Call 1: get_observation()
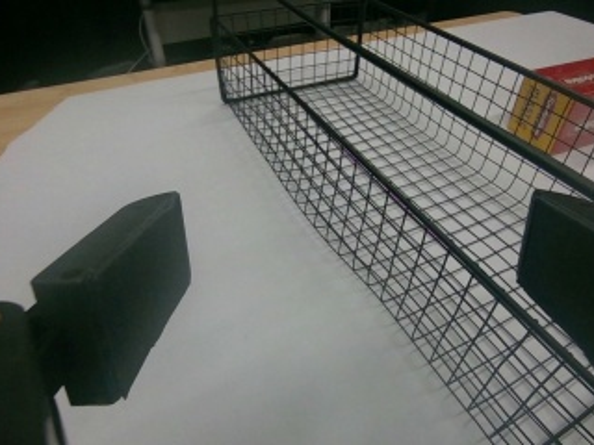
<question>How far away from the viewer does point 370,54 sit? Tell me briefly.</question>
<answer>The camera is 16.1 cm from point 370,54.</answer>
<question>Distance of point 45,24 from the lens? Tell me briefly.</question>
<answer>It's about 161.2 cm away.</answer>
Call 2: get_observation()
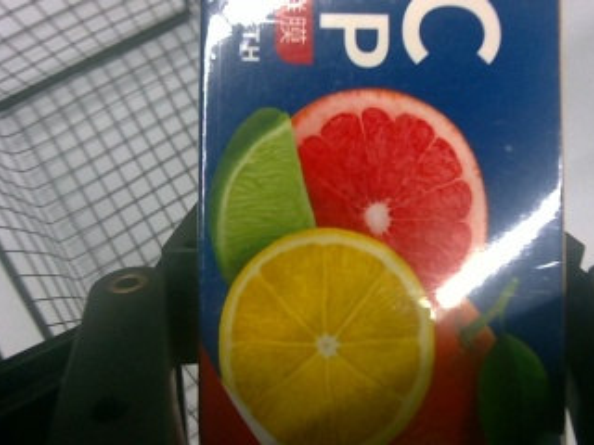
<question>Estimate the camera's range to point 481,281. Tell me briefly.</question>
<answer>I'd say 6.6 cm.</answer>
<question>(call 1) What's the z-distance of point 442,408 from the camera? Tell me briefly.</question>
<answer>That's 17.3 cm.</answer>
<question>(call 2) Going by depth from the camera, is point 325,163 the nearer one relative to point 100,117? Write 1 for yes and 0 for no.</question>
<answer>1</answer>
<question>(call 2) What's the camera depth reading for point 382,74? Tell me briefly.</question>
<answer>That's 6.8 cm.</answer>
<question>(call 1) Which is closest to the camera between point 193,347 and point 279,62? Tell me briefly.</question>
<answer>Point 193,347, it seems.</answer>
